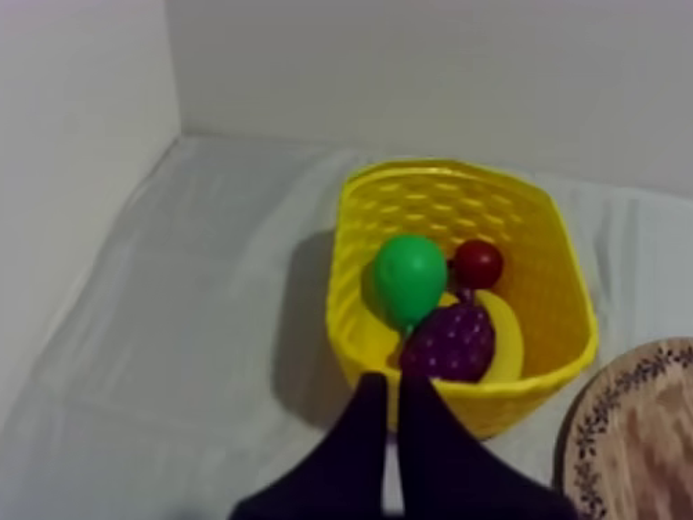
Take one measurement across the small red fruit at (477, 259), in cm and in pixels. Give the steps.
True span ≈ 4.6 cm
Endpoints: (477, 239), (477, 288)
Apparent span = 288 − 239 = 49 px
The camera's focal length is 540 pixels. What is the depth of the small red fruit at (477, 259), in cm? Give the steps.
Distance from the camera = focal length × true span ÷ apparent span = 540 × 4.6 ÷ 49 = 50.7 cm
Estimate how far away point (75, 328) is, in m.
0.481
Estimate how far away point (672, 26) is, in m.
0.522
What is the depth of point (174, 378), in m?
0.449
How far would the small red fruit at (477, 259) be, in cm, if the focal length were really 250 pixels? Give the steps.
Distance from the camera = focal length × true span ÷ apparent span = 250 × 4.6 ÷ 49 = 23.5 cm
